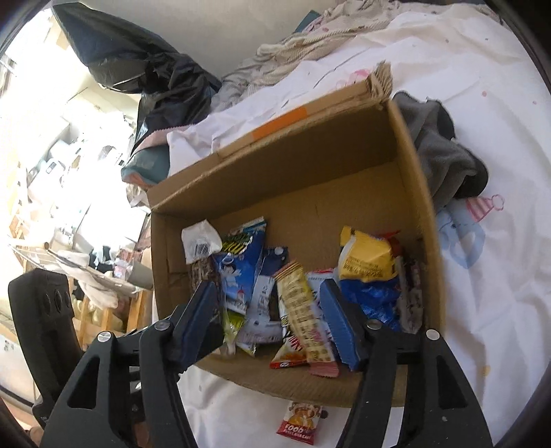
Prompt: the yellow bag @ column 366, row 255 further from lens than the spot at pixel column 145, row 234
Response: no

